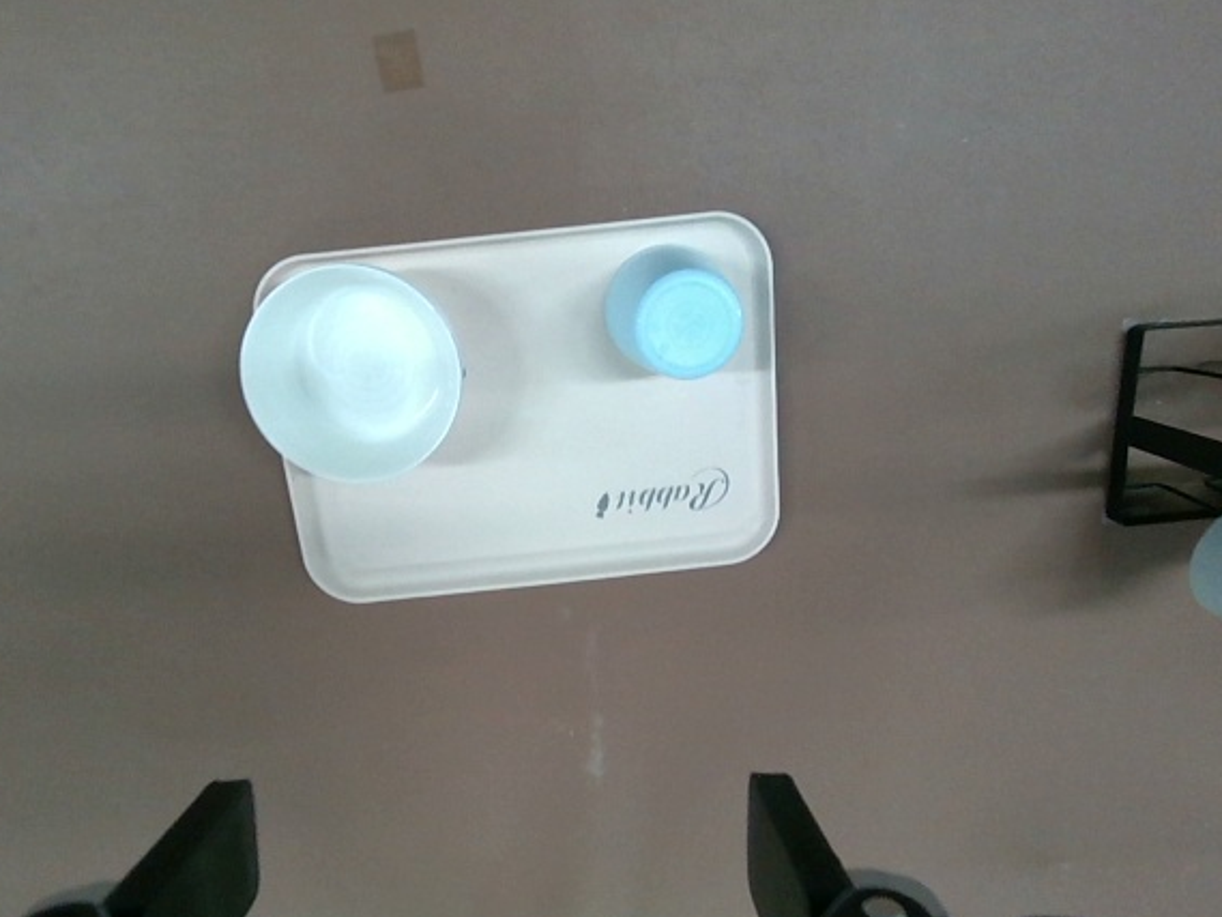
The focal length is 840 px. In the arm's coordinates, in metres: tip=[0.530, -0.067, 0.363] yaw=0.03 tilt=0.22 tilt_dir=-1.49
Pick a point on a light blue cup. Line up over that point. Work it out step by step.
Light blue cup: pixel (673, 316)
Going straight down, the gripper lands at: (533, 397)
Error right in the image ≈ 0.074 m
Error up in the image ≈ 0.058 m
Image right, in the arm's axes = (cos(yaw), sin(yaw)) = (cos(0.03), sin(0.03)) = (1.000, 0.030)
Image up, in the arm's axes = (-sin(yaw), cos(yaw)) = (-0.030, 1.000)
Move = error right × image right + error up × image up = 0.074 × (1.000, 0.030) + 0.058 × (-0.030, 1.000) = (0.072, 0.060) m
Target = tip + move = (0.530, -0.067) + (0.072, 0.060) = (0.602, -0.007) m
Length of the move = √(0.072² + 0.060²) = 0.094 m
Lined up before moving (within 0.02 m)? 0.094 ≥ 0.02, so no
